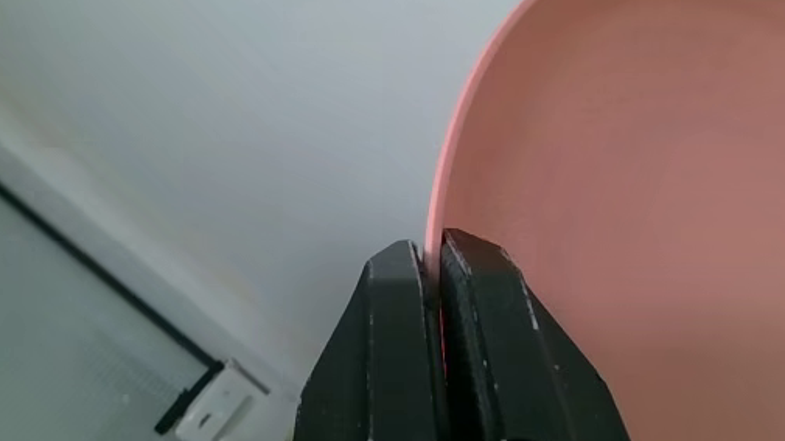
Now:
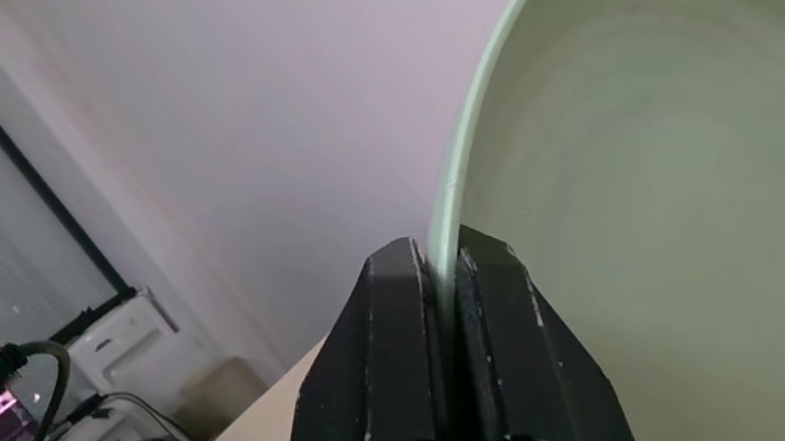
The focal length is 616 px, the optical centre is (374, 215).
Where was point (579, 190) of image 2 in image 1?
hidden
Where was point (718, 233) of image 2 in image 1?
hidden
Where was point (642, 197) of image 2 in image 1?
hidden
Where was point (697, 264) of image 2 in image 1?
hidden
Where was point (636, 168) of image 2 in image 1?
hidden
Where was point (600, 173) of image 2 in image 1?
hidden
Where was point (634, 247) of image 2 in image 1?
hidden
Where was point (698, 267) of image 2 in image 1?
hidden
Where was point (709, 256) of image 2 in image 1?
hidden
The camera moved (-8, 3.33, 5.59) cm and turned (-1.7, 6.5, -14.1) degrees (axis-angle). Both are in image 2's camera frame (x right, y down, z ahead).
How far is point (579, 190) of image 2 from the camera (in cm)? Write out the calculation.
In image 1: hidden, so can't triangulate
Depth ≈ 12.9 cm
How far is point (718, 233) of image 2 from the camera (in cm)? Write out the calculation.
In image 1: hidden, so can't triangulate
Depth ≈ 15.0 cm
